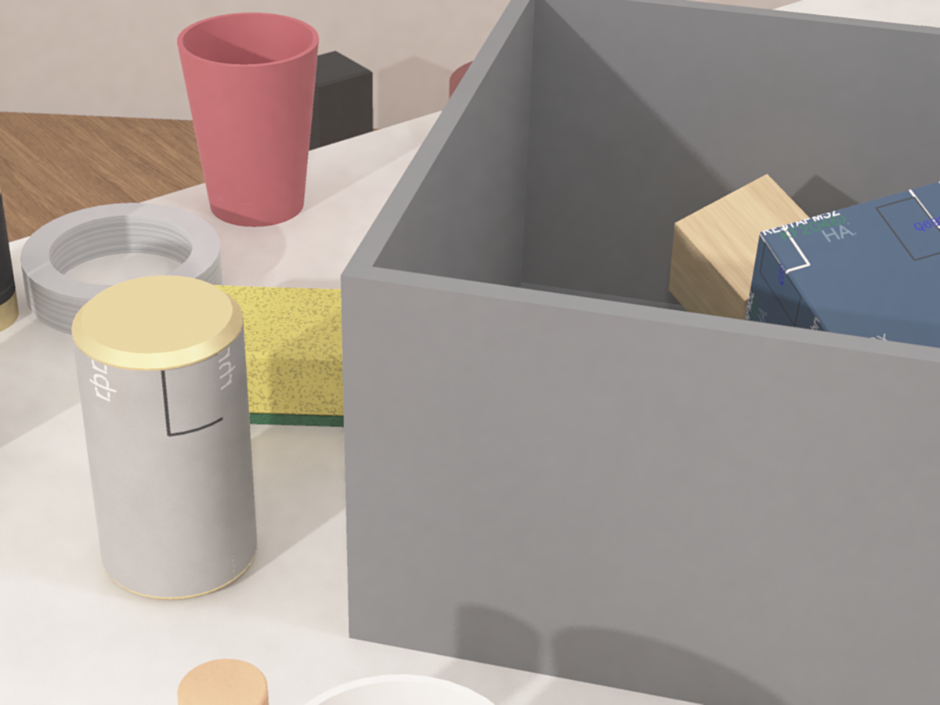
Seen from the camera, the cup at [251, 112] lies at a depth of 90 cm.
The estimated depth of point [485, 30] from the camera is 311 cm.
In terms of distance to the camera, between the can at [168, 434] and point [193, 684] the larger belongs to the can at [168, 434].
Looking at point [193, 592] and point [24, 129], what sits nearer the lens is point [193, 592].
From where the picture was taken, point [85, 608] is about 67 cm away.
The depth at point [717, 628] is 61 cm.
